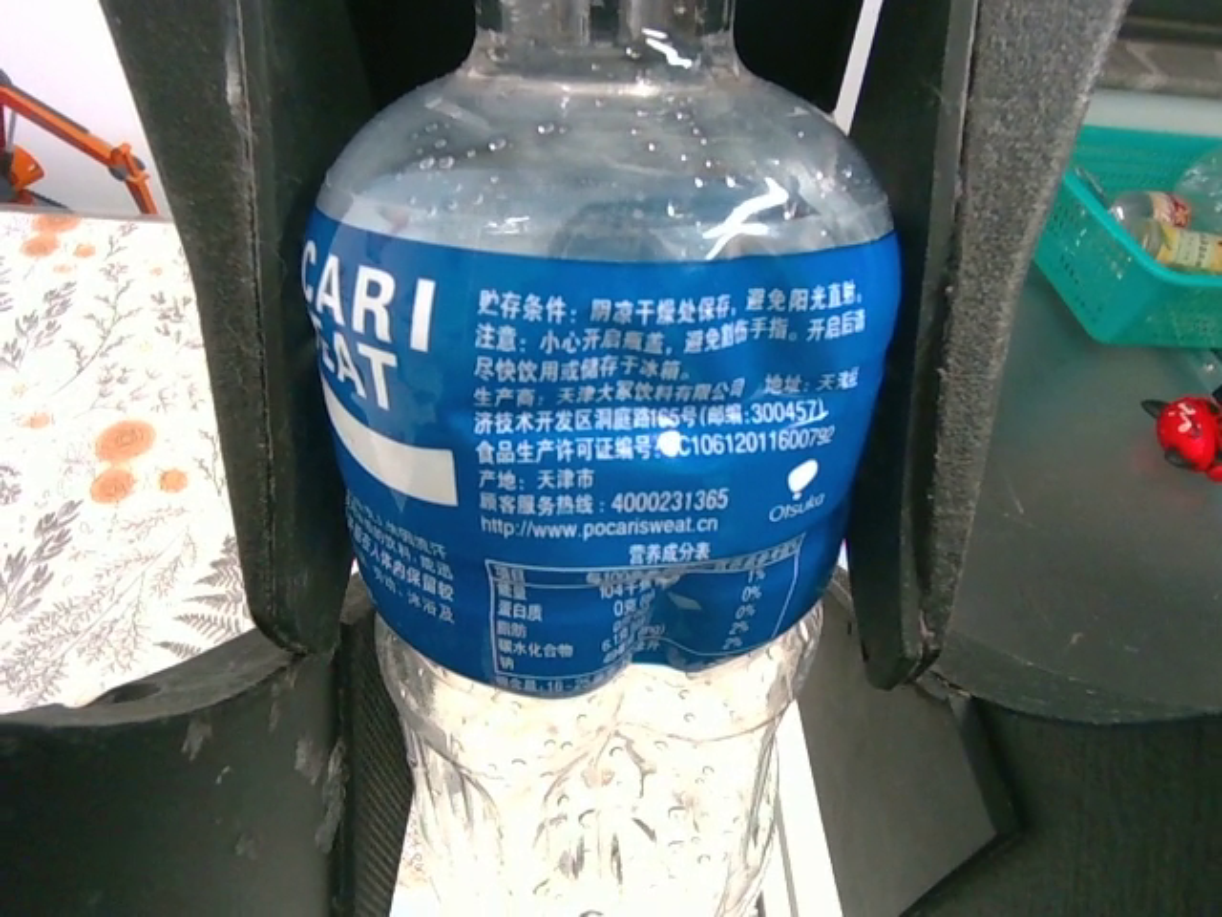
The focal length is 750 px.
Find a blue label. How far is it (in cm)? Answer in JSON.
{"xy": [600, 457], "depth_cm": 6.2}
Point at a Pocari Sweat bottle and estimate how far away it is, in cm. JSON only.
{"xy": [600, 262], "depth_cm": 5.6}
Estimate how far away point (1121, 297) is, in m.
0.739
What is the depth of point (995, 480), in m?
0.622
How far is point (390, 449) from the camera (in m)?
0.066
